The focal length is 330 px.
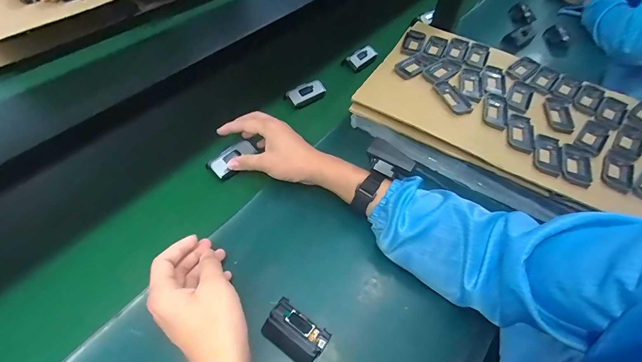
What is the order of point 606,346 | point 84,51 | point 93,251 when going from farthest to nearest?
point 84,51 → point 93,251 → point 606,346

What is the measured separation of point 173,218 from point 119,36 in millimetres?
479

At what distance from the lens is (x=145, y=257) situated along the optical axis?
0.514 metres

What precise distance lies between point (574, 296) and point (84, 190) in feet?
2.603

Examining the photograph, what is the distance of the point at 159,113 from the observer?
686mm

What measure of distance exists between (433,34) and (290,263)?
504 mm

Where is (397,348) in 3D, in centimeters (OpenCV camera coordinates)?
(9.6, 21.0, 41.3)

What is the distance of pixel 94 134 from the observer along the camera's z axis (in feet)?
2.155

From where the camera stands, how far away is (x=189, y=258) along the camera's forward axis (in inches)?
14.87

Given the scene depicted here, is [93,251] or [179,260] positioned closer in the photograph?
[179,260]

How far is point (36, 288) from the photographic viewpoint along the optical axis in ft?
1.447

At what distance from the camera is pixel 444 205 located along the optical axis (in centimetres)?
40.0

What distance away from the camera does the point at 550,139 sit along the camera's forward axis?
506 millimetres

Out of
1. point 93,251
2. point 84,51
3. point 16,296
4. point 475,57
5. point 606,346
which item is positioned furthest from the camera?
point 84,51

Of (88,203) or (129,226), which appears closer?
(129,226)

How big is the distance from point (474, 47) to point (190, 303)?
0.636 meters

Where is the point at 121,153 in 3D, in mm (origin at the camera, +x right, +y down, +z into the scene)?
(-415, -56, 688)

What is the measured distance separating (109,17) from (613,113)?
102.2 centimetres

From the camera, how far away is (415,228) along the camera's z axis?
1.311ft

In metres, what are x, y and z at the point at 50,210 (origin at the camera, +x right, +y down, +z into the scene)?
(-0.511, 0.055, 0.624)

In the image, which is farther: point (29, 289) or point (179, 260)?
point (29, 289)

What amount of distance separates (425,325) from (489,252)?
12.7 cm

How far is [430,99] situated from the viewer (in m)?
0.526
